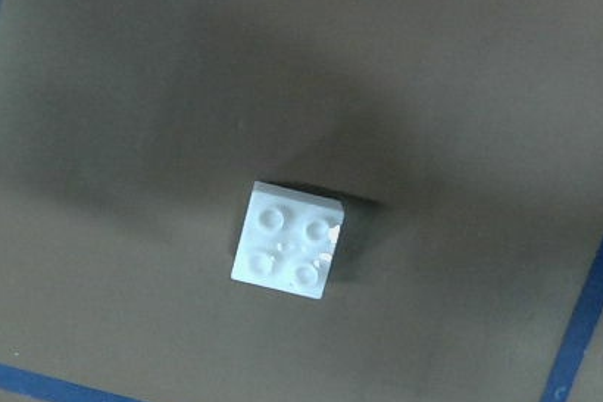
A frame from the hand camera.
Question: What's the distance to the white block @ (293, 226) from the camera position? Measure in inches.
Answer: roughly 9.2 in

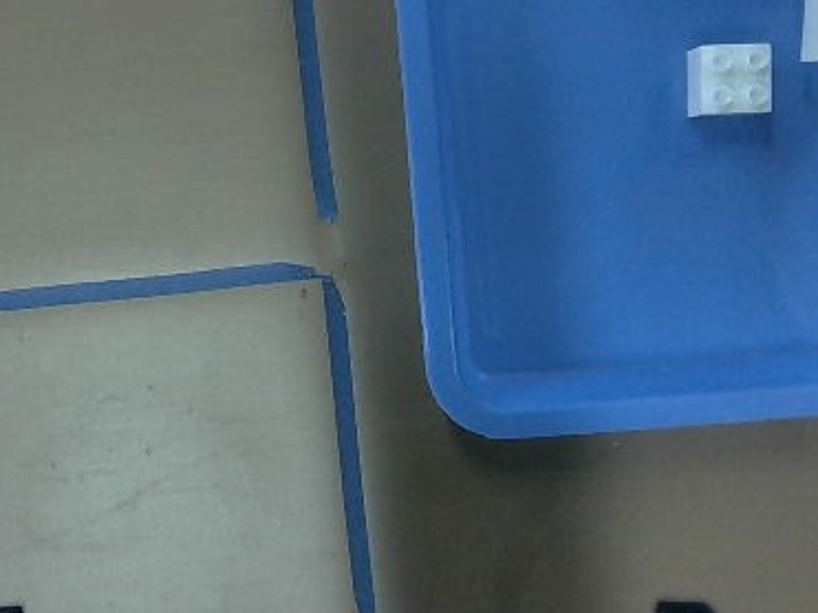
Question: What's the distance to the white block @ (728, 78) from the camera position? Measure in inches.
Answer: roughly 18.6 in

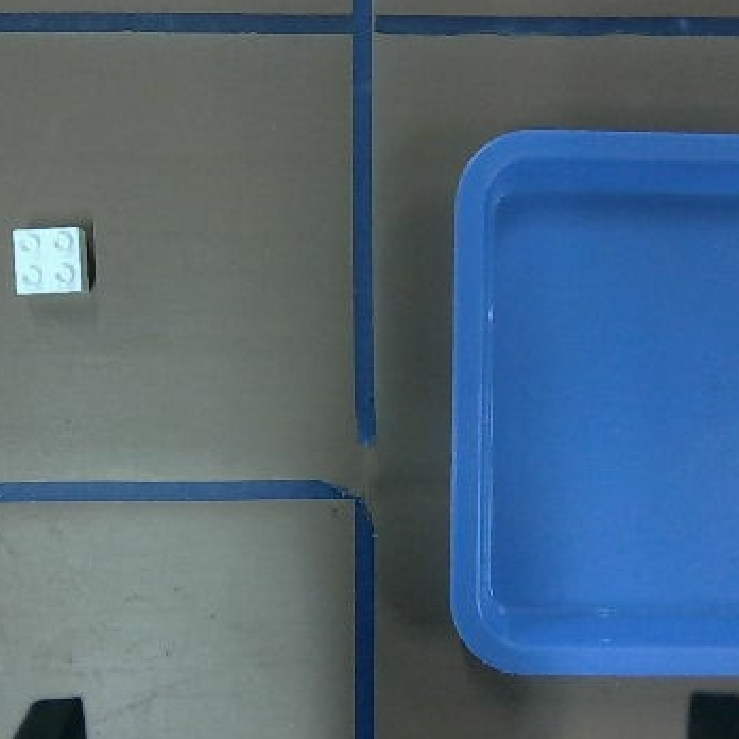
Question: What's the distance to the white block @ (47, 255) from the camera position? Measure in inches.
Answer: roughly 19.3 in

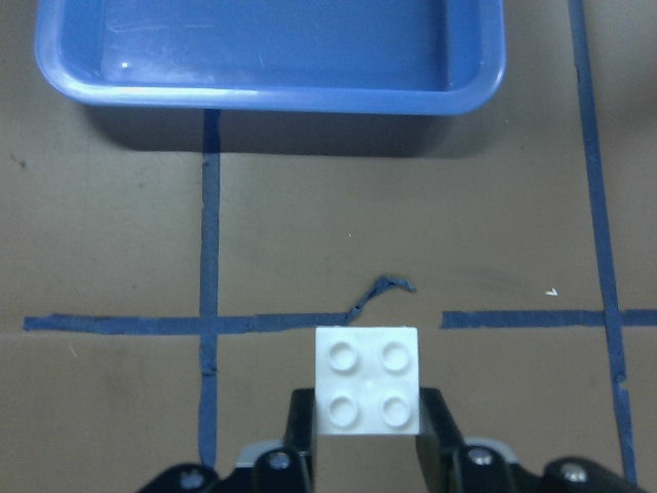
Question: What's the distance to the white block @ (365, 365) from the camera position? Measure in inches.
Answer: roughly 5.8 in

